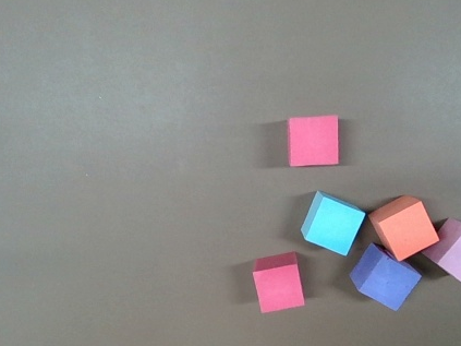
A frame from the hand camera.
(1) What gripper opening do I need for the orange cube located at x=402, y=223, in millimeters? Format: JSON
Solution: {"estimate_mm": 67}
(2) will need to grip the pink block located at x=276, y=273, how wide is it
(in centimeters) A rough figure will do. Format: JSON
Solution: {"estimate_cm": 6}
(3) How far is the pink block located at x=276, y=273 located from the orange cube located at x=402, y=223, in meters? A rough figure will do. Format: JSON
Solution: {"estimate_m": 0.18}
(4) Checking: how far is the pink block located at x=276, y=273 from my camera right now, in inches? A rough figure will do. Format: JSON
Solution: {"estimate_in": 22}
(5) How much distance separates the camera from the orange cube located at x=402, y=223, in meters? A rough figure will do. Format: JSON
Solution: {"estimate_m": 0.54}
